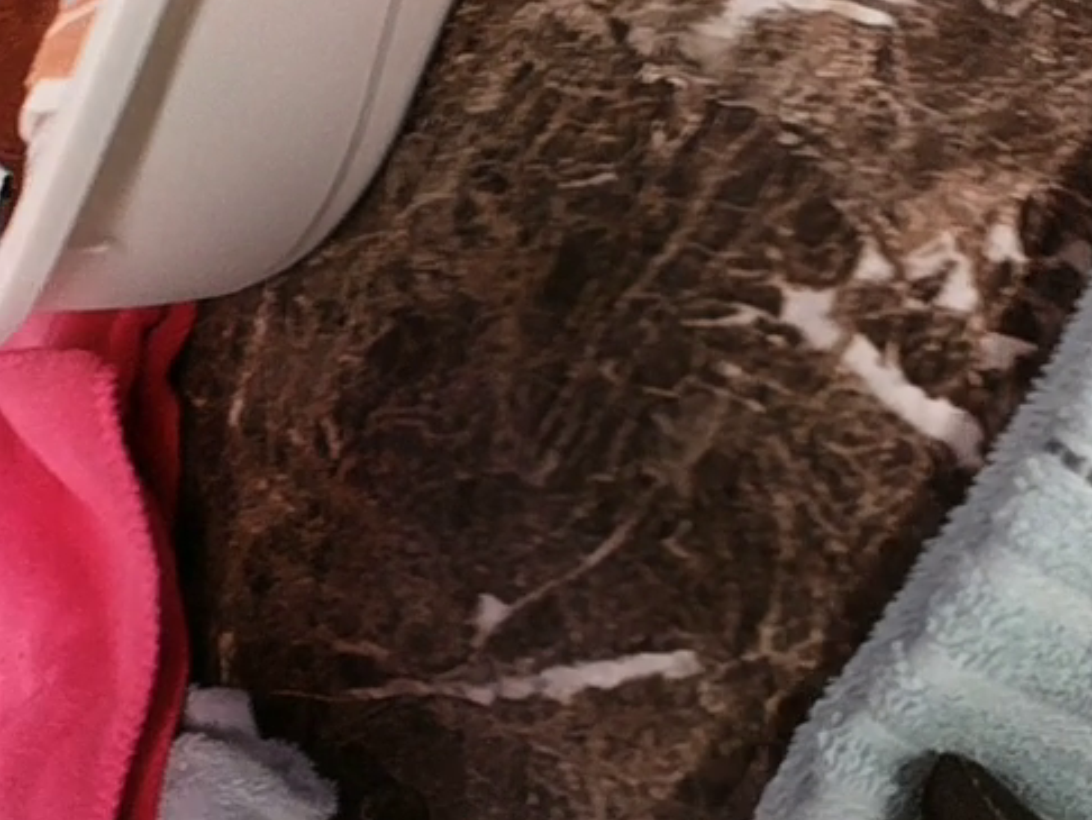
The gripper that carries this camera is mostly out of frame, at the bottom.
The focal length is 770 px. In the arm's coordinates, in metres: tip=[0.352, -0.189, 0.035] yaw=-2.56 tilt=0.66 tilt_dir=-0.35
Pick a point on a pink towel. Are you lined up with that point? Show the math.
Pink towel: pixel (73, 618)
Spot straight below the gripper: (741, 756)
Error right in the image ≈ -0.141 m
Error up in the image ≈ 0.013 m
Image right, in the arm's axes = (cos(yaw), sin(yaw)) = (cos(-2.56), sin(-2.56)) = (-0.836, -0.549)
Image up, in the arm's axes = (-sin(yaw), cos(yaw)) = (0.549, -0.836)
Move = error right × image right + error up × image up = -0.141 × (-0.836, -0.549) + 0.013 × (0.549, -0.836) = (0.125, 0.067) m
New position = tip + move = (0.352, -0.189) + (0.125, 0.067) = (0.477, -0.122) m
Distance to move = √(0.125² + 0.067²) = 0.142 m
Lined up (within 0.02 m)? 0.142 ≥ 0.02, so no
